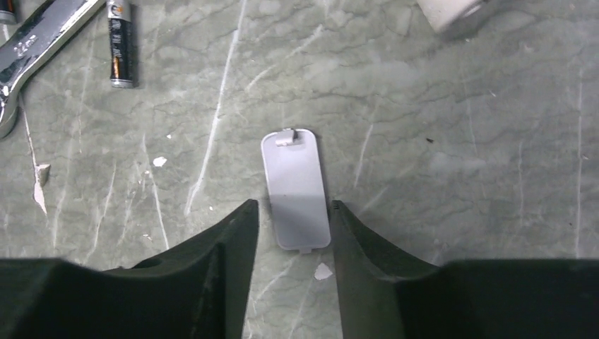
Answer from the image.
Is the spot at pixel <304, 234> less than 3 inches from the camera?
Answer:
nope
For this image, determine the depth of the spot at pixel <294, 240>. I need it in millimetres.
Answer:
It's roughly 161 millimetres from the lens.
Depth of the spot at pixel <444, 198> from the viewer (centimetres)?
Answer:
14.3 centimetres, roughly.
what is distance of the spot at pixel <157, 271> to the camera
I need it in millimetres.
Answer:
The spot at pixel <157, 271> sits about 64 millimetres away.
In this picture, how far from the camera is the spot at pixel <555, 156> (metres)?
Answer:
Somewhere near 0.131 metres.
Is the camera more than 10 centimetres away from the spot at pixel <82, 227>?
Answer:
yep
